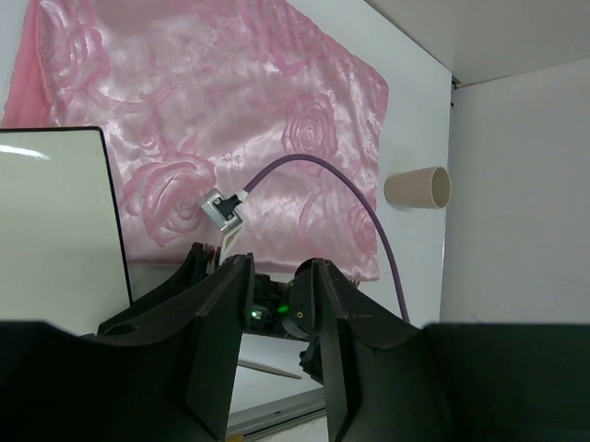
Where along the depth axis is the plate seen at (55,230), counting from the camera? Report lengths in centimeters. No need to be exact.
About 31cm.
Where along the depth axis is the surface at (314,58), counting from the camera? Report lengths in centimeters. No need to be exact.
About 56cm.
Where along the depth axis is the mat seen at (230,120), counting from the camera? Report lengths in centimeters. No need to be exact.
About 47cm.
